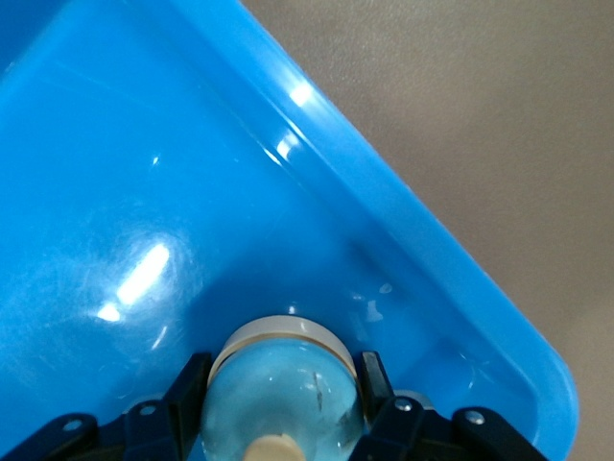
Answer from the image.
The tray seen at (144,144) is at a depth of 14 cm.
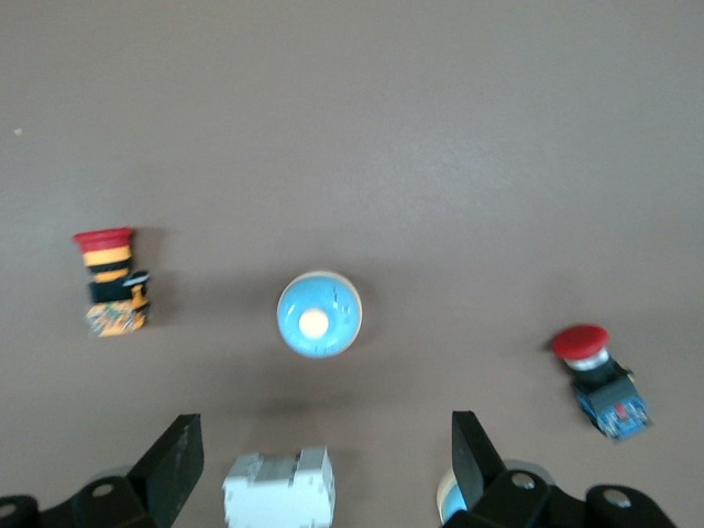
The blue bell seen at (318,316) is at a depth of 29 cm.
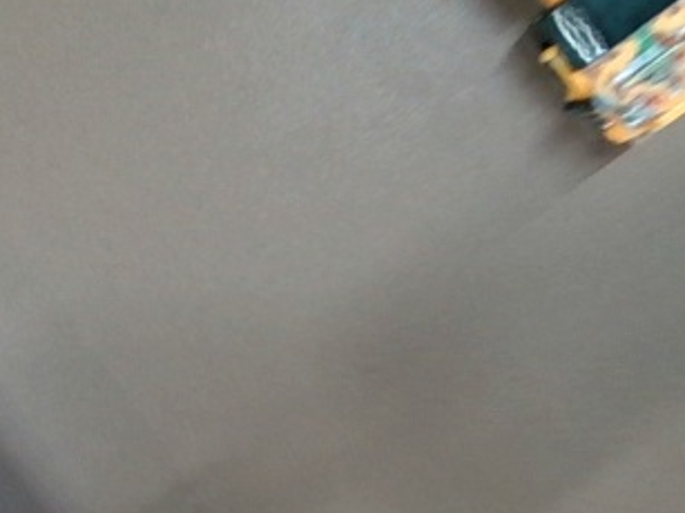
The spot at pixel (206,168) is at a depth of 25 cm.
